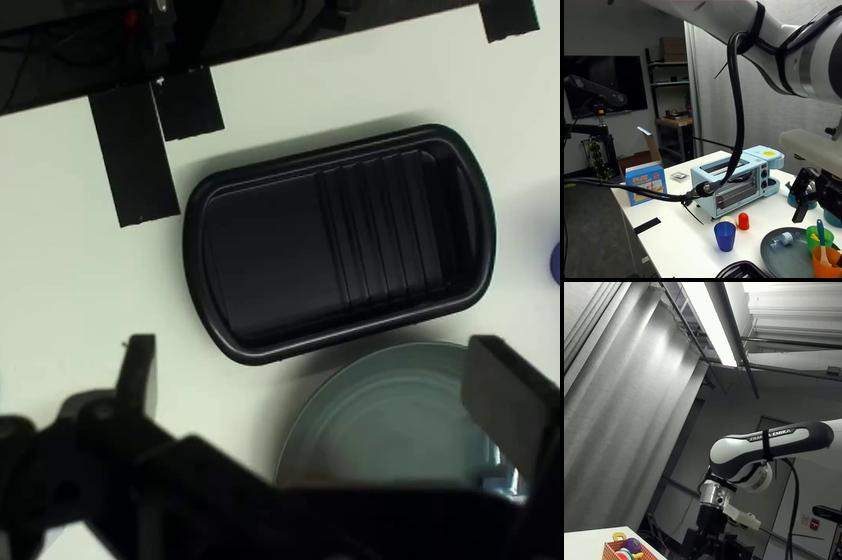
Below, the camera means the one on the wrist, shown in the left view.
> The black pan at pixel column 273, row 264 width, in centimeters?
Approx. 15.8 cm.
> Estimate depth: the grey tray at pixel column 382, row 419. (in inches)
Approx. 19.6 in.
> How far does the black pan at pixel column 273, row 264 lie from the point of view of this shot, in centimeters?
Approx. 48.3 cm.
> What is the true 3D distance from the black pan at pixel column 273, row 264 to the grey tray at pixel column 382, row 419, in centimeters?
Approx. 16.7 cm.
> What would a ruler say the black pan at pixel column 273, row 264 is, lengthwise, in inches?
Approx. 10.4 in.
